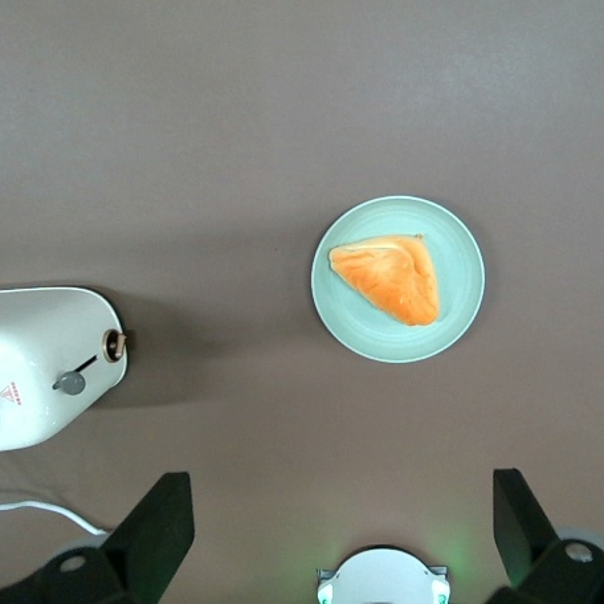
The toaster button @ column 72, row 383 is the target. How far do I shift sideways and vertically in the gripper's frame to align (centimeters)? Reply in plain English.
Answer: Aligning the claw with the toaster button @ column 72, row 383 in the tool frame takes 29.1 cm to the left and 7.9 cm down.
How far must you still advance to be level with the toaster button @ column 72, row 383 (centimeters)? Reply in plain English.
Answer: In the gripper's forward direction, the gap from the tips to the toaster button @ column 72, row 383 measures 32.8 cm.
